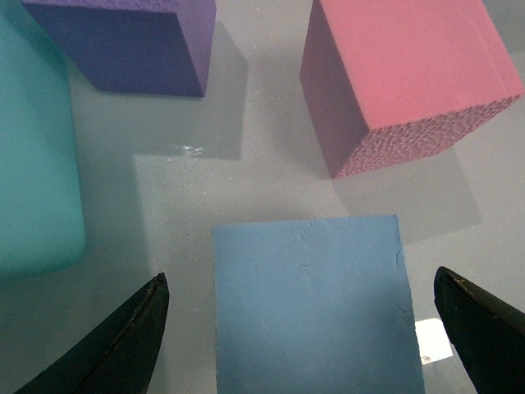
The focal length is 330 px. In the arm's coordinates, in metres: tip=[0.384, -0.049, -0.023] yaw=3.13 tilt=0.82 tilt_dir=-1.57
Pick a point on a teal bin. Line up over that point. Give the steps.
Teal bin: pixel (41, 131)
Spot straight below the gripper: (291, 270)
Gap right in the picture: about -0.103 m
Gap up in the picture: about 0.056 m
Picture right, in the arm's axes = (cos(yaw), sin(yaw)) = (cos(3.13), sin(3.13)) = (-1.000, 0.012)
Picture up, in the arm's axes = (-sin(yaw), cos(yaw)) = (-0.012, -1.000)
Move = gap right * picture right + gap up * picture up = -0.103 * (-1.000, 0.012) + 0.056 * (-0.012, -1.000) = (0.102, -0.057) m
Target = tip + move = (0.384, -0.049) + (0.102, -0.057) = (0.486, -0.106) m
Distance to move = sqrt(0.102^2 + (-0.057)^2) = 0.117 m
Already lined up (within 0.02 m)? 0.117 >= 0.02, so no
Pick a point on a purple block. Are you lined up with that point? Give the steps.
Purple block: pixel (130, 45)
Spot straight below the gripper: (291, 270)
Gap right in the picture: about -0.067 m
Gap up in the picture: about 0.093 m
Picture right, in the arm's axes = (cos(yaw), sin(yaw)) = (cos(3.13), sin(3.13)) = (-1.000, 0.012)
Picture up, in the arm's axes = (-sin(yaw), cos(yaw)) = (-0.012, -1.000)
Move = gap right * picture right + gap up * picture up = -0.067 * (-1.000, 0.012) + 0.093 * (-0.012, -1.000) = (0.066, -0.094) m
Target = tip + move = (0.384, -0.049) + (0.066, -0.094) = (0.450, -0.143) m
Distance to move = sqrt(0.066^2 + (-0.094)^2) = 0.115 m
Lined up (within 0.02 m)? 0.115 >= 0.02, so no
